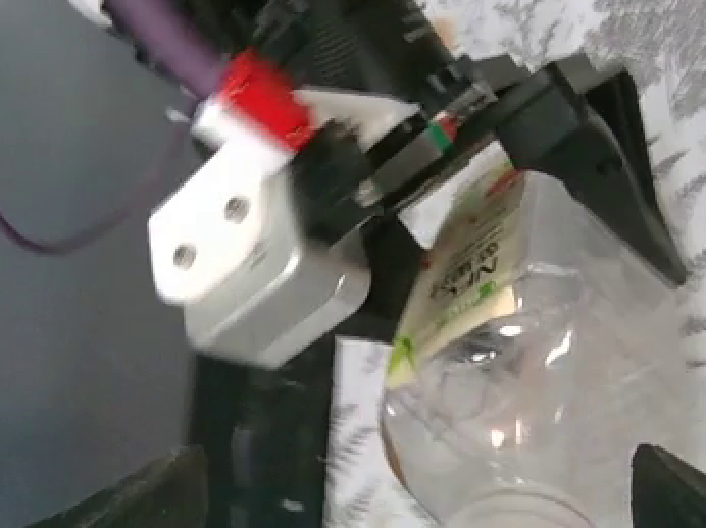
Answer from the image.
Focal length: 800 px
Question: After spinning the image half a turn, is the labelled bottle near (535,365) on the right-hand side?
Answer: no

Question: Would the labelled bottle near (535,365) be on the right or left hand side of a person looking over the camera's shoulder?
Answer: right

